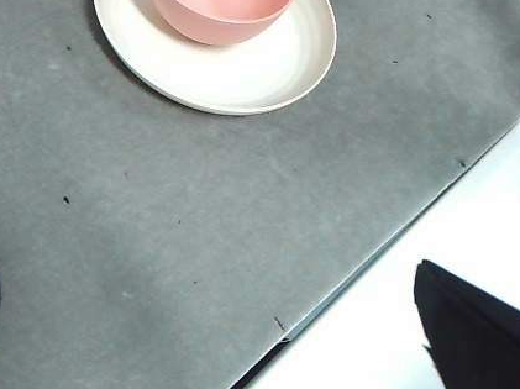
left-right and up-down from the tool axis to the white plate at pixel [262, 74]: 0.042 m to the right, then 0.034 m down
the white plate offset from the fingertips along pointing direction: 0.336 m
